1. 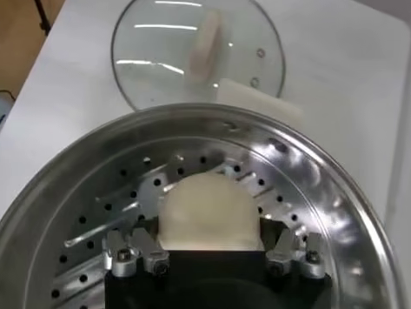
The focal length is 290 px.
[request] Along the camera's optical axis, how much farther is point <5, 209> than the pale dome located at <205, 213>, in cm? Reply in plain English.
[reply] Point <5, 209> is 14.6 cm farther back.
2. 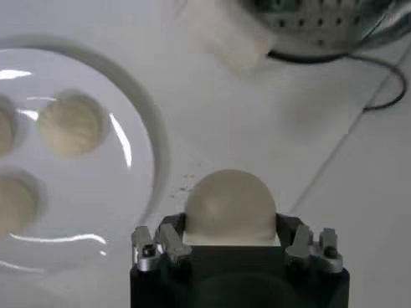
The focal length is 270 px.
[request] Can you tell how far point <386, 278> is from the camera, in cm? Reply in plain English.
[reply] The depth is 60.3 cm.
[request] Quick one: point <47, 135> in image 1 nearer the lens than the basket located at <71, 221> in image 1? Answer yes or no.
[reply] No.
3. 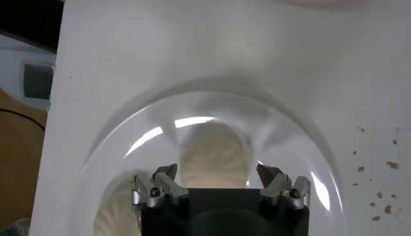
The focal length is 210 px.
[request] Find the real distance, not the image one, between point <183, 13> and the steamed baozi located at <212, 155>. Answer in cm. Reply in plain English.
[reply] Roughly 18.5 cm.
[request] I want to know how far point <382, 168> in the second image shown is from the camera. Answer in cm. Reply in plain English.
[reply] About 54.5 cm from the camera.
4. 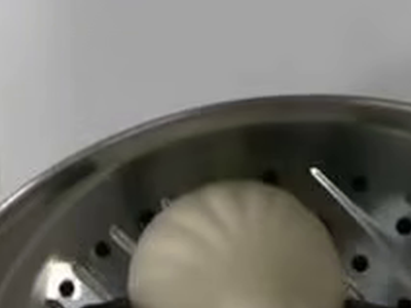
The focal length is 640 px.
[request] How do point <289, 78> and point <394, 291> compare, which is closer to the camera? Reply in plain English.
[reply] Point <394, 291> is in front.
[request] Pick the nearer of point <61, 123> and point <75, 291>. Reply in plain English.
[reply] Should be point <75, 291>.
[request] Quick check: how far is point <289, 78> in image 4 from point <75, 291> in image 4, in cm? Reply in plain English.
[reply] Roughly 20.0 cm in a straight line.
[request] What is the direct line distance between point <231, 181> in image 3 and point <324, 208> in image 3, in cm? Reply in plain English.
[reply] roughly 11.7 cm
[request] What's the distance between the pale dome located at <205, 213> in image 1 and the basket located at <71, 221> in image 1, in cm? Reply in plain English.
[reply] Roughly 12.0 cm.
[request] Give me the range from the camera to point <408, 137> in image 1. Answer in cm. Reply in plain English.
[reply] Its depth is about 48.7 cm.
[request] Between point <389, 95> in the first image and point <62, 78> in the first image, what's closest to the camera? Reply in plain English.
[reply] It's point <62, 78> in the first image.
